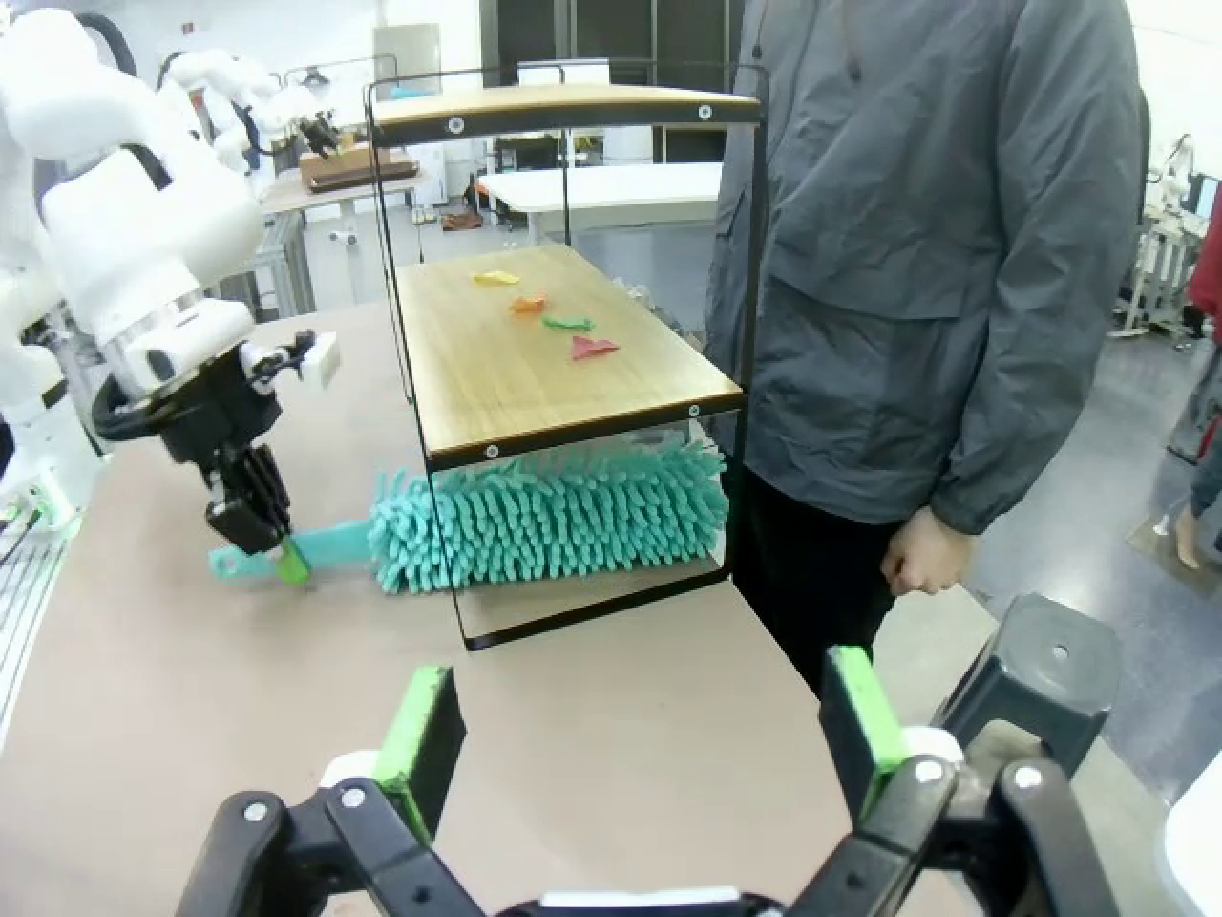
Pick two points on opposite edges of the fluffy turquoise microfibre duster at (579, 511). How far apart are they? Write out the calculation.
Real span ≈ 27.7 cm
Edge pixels: (370, 535), (724, 495)
Span in the image = √((724 − 370)² + (535 − 495)²) = 356 px
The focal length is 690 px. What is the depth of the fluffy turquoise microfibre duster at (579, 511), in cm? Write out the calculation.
Distance = focal length × real span / span in the image = 690 × 27.7 / 356 = 53.7 cm
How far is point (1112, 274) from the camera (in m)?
0.39
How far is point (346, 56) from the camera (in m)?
4.85
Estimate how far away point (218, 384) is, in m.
0.41
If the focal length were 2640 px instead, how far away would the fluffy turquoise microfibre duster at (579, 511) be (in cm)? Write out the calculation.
Distance = focal length × real span / span in the image = 2640 × 27.7 / 356 = 205.4 cm
